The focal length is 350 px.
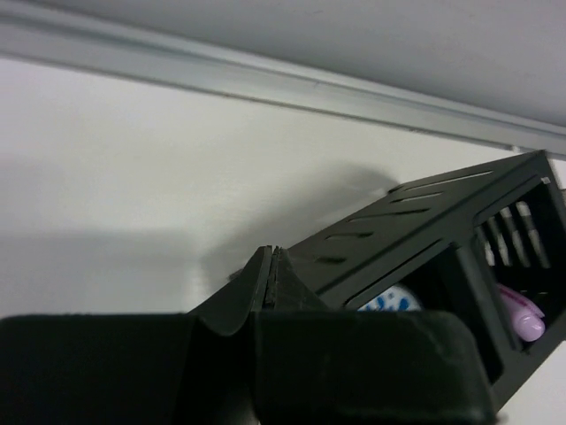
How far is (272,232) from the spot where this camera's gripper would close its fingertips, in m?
0.13

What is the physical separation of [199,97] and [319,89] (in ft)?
0.40

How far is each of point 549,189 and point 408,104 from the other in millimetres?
196

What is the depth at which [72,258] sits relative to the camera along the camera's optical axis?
0.720 ft

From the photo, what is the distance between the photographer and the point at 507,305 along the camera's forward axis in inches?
7.60

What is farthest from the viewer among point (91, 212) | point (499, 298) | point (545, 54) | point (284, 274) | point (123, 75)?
point (545, 54)

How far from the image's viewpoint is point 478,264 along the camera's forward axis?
0.18 m

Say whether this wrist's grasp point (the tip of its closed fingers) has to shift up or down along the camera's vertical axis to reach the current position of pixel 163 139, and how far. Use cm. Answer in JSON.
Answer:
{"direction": "up", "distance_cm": 7.2}

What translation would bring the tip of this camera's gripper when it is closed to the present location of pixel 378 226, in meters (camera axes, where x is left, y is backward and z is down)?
(-0.063, -0.060, -0.011)

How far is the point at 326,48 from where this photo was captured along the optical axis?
32.5 centimetres

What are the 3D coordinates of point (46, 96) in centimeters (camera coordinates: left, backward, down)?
(15.6, -22.3, -7.5)

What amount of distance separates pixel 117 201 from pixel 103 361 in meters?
0.23

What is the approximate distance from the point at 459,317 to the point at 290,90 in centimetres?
22.9

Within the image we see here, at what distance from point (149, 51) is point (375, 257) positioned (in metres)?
0.24

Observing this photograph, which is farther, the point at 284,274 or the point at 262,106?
the point at 262,106

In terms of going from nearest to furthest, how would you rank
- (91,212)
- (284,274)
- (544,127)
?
(284,274), (91,212), (544,127)

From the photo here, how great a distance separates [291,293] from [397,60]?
0.33 meters

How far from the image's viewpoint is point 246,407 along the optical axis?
66 millimetres

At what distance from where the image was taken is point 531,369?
0.19 metres

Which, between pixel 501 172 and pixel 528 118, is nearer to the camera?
pixel 501 172

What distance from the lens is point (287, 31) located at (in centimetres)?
30.1

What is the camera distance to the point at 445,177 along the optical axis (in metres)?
0.26

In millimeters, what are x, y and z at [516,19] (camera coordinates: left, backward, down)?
(-198, -295, -165)

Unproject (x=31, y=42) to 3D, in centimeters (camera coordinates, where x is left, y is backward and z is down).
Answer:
(17.7, -23.8, -11.8)

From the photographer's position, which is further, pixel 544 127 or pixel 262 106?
pixel 544 127

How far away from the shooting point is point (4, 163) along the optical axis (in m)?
0.21

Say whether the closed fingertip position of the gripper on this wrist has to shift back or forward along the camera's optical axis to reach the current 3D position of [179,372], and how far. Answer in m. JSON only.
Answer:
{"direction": "back", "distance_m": 0.115}
